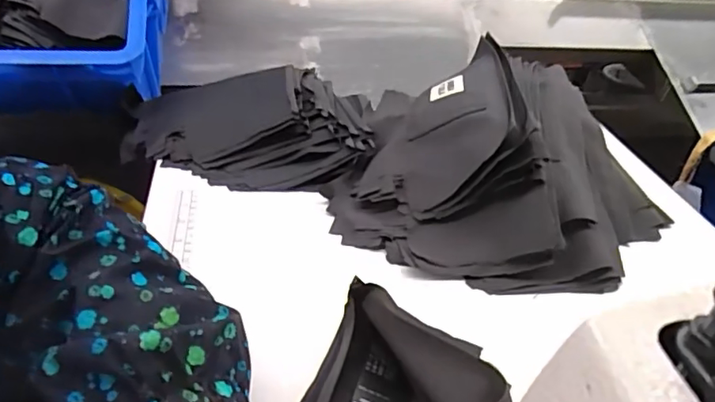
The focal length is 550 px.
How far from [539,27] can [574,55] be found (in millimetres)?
81

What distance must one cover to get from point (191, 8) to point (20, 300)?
68.3cm

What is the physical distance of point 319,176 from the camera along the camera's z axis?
1.758ft

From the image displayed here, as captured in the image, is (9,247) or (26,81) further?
(26,81)

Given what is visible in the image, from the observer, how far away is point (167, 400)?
0.267 meters

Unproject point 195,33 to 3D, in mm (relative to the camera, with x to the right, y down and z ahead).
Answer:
(-254, -263, 860)

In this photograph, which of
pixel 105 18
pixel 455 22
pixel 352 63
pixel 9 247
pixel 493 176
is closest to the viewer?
pixel 9 247

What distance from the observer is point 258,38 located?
0.870 meters

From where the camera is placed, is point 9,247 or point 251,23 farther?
point 251,23

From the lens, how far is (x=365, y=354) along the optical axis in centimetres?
36.3

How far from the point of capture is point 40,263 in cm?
31.6

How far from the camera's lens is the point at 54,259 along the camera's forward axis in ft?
1.041

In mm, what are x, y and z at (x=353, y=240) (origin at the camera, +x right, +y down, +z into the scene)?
(-3, 34, 475)

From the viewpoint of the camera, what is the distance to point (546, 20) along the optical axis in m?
1.017

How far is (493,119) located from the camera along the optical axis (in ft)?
1.591

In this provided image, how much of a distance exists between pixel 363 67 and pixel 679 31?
0.616 meters

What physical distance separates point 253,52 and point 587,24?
0.614 meters

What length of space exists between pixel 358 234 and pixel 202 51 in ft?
1.680

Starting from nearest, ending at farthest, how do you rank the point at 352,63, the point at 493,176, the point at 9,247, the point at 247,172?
the point at 9,247
the point at 493,176
the point at 247,172
the point at 352,63

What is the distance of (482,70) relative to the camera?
59.6 centimetres

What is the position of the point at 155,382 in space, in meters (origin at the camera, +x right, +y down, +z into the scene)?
(-0.099, 0.089, 0.269)

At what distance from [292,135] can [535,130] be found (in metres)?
0.242

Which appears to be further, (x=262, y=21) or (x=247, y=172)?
(x=262, y=21)
